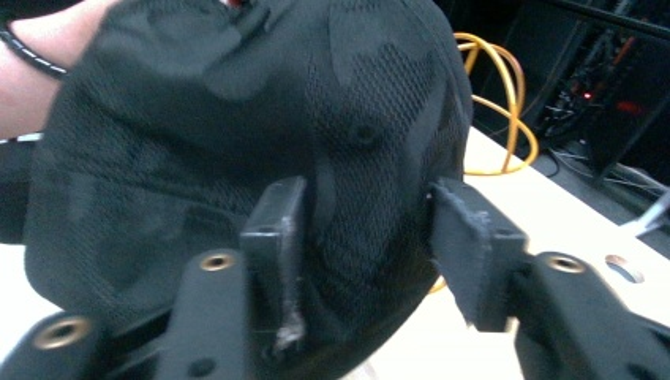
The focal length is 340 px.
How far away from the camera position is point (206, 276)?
0.068 m

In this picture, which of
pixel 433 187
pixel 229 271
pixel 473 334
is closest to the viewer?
pixel 229 271

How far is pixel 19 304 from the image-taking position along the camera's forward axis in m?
0.311

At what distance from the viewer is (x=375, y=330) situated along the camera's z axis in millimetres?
126

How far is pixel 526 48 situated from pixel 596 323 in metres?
1.740

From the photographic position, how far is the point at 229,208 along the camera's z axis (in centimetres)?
13.2

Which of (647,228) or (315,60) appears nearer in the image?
(315,60)

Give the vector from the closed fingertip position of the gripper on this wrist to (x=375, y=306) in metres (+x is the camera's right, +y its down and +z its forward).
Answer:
(0.006, 0.032, 0.008)

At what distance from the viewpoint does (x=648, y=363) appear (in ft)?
0.160

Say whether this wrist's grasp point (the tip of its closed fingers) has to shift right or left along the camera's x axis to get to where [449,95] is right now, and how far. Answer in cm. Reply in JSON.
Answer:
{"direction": "right", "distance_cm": 3.2}

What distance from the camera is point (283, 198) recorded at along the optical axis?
91mm

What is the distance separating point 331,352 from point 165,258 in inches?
2.83

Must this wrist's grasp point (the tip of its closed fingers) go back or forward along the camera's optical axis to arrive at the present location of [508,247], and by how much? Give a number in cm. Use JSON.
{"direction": "back", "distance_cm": 3.8}

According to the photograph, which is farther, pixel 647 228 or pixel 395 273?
pixel 647 228

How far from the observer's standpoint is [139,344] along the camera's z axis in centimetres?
6.5

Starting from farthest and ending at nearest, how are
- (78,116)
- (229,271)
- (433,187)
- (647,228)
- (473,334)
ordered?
(647,228) → (473,334) → (78,116) → (433,187) → (229,271)

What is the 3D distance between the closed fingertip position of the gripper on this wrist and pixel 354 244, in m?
0.010

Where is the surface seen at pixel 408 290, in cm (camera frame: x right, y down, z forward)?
(2.8, 3.7, 12.9)

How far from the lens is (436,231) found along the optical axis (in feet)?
0.344

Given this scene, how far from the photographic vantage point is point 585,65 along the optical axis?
5.807 ft

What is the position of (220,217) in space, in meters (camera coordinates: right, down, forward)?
(-0.043, 0.010, 0.132)

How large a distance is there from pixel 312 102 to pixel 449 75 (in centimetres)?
5.2

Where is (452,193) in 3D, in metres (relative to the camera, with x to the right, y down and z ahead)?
(0.033, 0.001, 0.095)

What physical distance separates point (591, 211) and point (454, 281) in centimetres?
60.5

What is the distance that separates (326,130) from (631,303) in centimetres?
50.9

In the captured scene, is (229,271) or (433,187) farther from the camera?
(433,187)

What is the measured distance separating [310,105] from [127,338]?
7.5 centimetres
